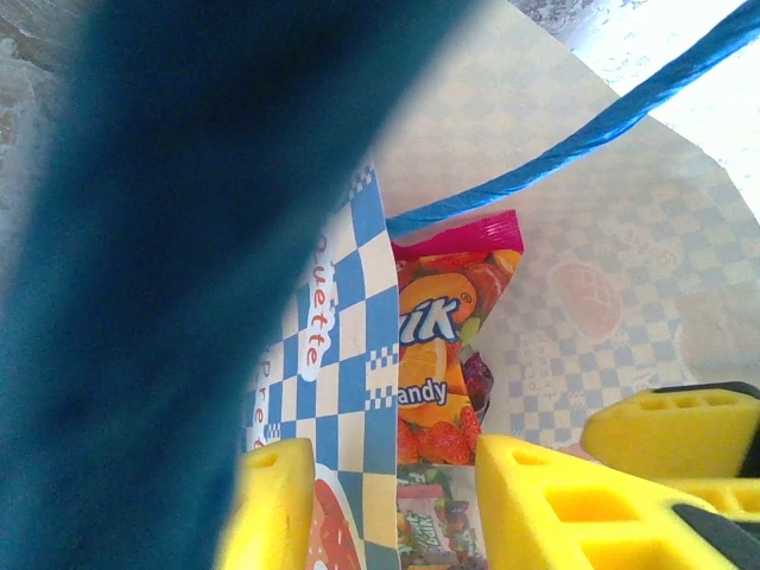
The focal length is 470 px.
- If the camera swivels sideways, in which direction, right or left, is the paper bag located at <632, 296> lost before it is ever centred?
- Left.
- Does moving the paper bag located at <632, 296> to the image centre require increasing its x-coordinate?
- No.
